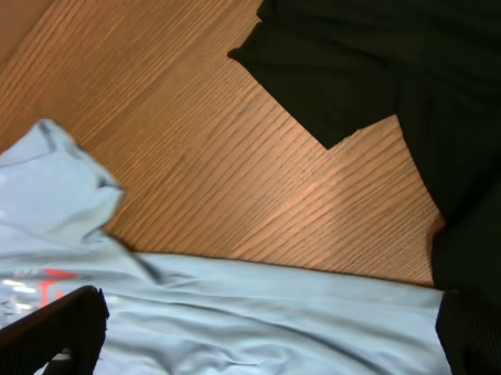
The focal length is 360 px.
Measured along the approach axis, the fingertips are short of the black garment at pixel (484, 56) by 271 mm.
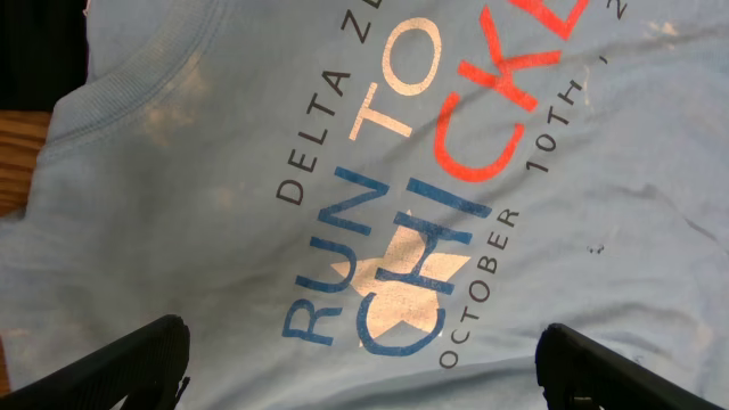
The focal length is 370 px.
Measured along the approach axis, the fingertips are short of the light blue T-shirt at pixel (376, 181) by 122 mm.
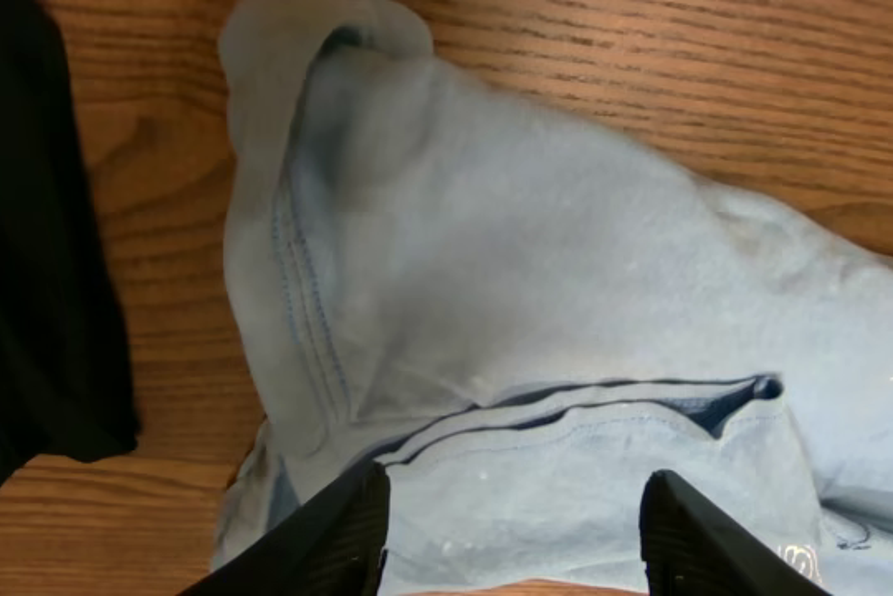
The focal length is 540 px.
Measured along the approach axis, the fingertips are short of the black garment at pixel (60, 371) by 59 mm.
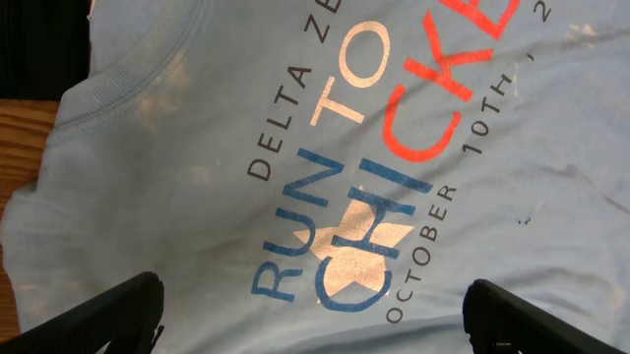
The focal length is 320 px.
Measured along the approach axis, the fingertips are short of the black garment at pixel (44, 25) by 97 mm.
